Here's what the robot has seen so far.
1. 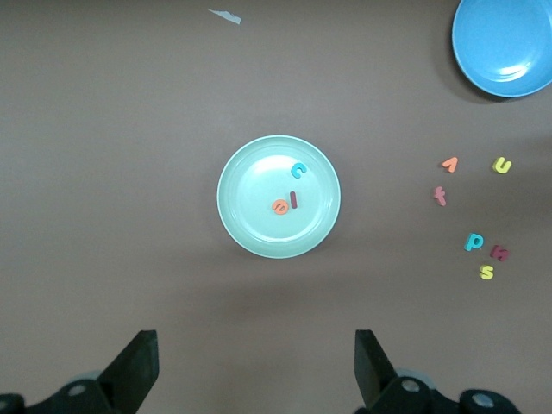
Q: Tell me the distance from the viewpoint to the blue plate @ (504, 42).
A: 53.8cm
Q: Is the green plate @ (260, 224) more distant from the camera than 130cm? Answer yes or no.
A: no
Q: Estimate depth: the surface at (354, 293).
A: 58.0cm
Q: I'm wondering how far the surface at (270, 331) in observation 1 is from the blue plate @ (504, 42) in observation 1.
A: 61.8cm
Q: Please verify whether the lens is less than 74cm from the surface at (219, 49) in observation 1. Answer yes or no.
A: yes
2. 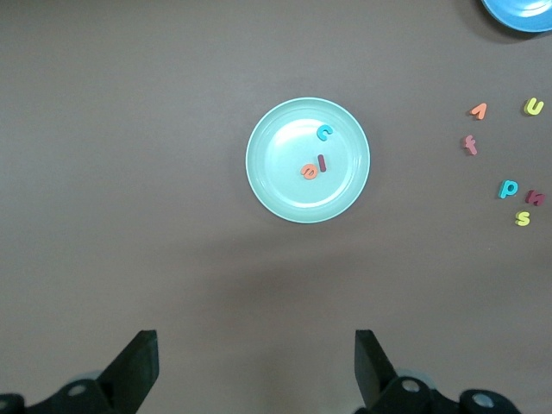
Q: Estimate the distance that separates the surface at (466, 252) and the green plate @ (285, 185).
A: 34.0cm
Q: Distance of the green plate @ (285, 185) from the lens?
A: 55.0cm
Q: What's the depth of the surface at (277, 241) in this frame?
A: 57.4cm
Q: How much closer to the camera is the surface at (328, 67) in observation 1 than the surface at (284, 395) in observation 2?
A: 8.2cm
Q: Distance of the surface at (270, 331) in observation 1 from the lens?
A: 58.3cm
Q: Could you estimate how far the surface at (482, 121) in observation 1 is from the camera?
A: 55.4cm
